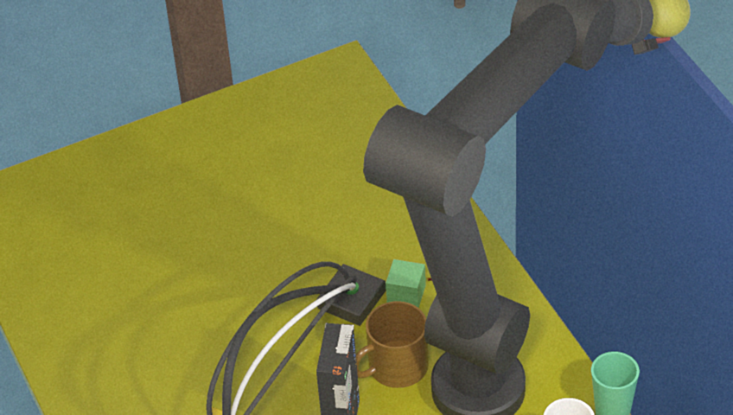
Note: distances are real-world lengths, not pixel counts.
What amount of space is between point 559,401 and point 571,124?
88.6cm

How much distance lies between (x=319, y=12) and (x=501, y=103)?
2406 mm

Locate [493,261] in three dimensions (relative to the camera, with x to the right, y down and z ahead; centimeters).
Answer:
(19.2, 8.1, 319.0)

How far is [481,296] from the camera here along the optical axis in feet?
9.106

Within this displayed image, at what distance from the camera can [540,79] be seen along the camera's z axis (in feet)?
9.044

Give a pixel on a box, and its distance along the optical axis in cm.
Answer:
(338, 372), 284.3 cm

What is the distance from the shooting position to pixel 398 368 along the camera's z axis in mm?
3003

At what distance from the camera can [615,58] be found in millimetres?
3375

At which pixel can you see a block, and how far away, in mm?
(405, 282), 3108 mm

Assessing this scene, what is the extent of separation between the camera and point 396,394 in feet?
9.931

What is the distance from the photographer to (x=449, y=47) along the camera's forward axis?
193.03 inches

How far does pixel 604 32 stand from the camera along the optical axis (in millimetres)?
2924

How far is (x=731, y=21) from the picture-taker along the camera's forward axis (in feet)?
16.137

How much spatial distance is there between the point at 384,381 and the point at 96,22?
86.89 inches

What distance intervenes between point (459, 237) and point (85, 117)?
2315 mm

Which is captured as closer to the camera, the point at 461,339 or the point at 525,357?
the point at 461,339

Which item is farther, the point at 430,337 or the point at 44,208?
the point at 44,208

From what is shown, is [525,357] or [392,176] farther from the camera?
[525,357]

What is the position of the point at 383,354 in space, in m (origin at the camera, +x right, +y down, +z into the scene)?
(0.024, 0.207, 2.986)
